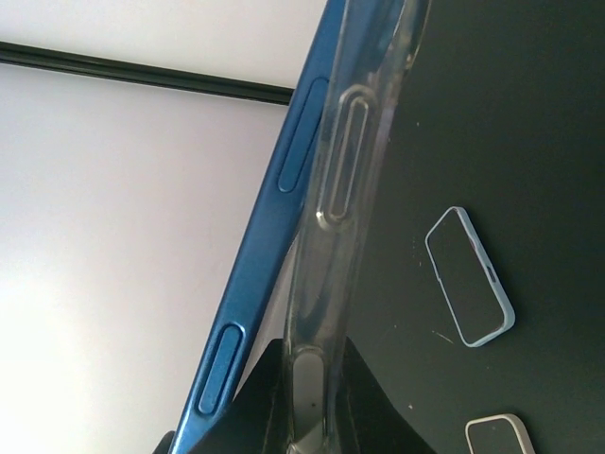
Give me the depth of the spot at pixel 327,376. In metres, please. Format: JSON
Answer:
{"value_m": 0.08}
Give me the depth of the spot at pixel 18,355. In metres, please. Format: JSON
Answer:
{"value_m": 0.66}
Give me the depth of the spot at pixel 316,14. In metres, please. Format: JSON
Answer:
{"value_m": 0.60}
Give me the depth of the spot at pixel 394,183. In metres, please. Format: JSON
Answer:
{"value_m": 0.60}
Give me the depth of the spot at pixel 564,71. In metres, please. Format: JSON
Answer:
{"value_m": 0.32}
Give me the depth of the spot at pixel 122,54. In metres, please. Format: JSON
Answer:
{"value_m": 0.73}
